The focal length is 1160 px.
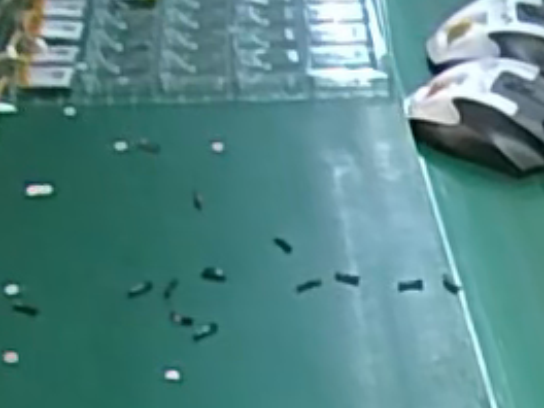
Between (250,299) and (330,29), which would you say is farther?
(330,29)

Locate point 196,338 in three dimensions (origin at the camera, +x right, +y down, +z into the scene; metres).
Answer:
(-0.037, 0.067, 0.576)

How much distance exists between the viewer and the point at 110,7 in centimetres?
83.6

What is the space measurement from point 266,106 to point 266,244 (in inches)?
5.42

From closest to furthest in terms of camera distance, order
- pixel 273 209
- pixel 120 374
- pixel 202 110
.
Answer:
pixel 120 374, pixel 273 209, pixel 202 110

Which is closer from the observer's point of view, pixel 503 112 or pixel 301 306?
pixel 301 306

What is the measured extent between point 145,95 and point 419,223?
0.208 meters

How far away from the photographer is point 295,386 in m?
0.549

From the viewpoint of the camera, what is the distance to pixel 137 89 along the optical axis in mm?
758

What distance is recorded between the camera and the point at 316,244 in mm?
627

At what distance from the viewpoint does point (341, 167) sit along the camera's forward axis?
0.686 metres

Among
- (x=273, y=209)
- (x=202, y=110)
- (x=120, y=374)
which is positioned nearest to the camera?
(x=120, y=374)

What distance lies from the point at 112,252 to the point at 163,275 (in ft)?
0.117

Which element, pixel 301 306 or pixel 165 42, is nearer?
pixel 301 306

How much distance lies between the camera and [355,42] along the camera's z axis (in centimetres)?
79.2

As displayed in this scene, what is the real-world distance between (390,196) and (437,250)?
58 millimetres

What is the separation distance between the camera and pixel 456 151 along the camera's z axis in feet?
2.319

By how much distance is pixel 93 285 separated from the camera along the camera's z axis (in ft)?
2.004

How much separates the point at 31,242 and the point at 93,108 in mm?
131

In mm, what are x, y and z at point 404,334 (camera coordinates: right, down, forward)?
(67, 66, 580)

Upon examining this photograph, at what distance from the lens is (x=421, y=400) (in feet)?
1.771

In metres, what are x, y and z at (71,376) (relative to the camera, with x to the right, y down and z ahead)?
(-0.096, 0.083, 0.562)

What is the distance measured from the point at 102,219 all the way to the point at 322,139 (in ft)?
0.472
